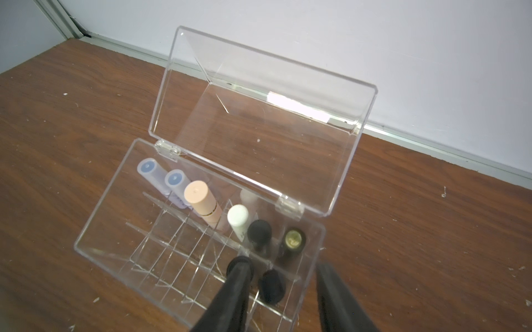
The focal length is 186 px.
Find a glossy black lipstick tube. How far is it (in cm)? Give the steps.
Location: (272, 288)
Opposite edges: (258, 287), (285, 287)
Span in the image = 285 − 258 = 27 px
Real span ≈ 2.1 cm
Depth = focal length × real span / span in the image = 186 × 2.1 / 27 = 14.5 cm
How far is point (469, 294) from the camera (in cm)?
21.1
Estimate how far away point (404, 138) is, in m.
0.326
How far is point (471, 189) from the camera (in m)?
0.287
